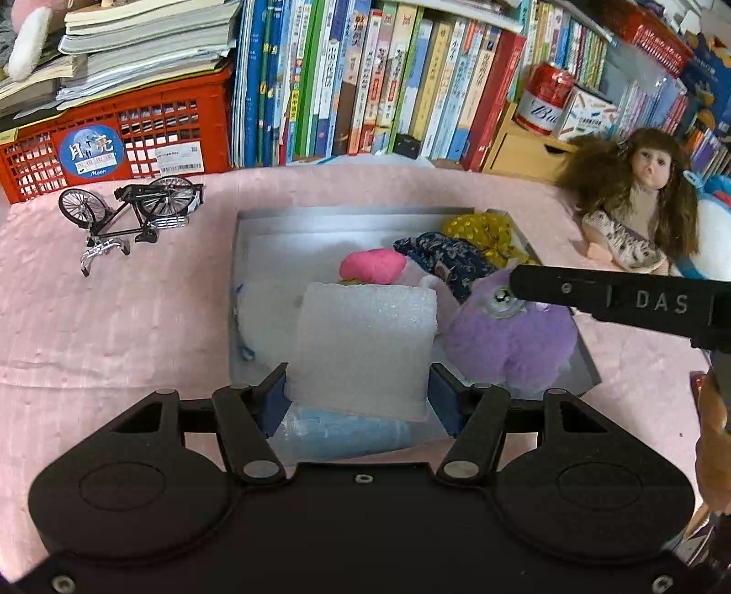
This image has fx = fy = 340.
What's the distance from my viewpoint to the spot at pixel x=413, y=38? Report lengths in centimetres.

33.4 centimetres.

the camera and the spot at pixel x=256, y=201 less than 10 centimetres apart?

Nope.

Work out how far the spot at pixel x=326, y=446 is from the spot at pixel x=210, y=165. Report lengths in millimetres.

334 millimetres.

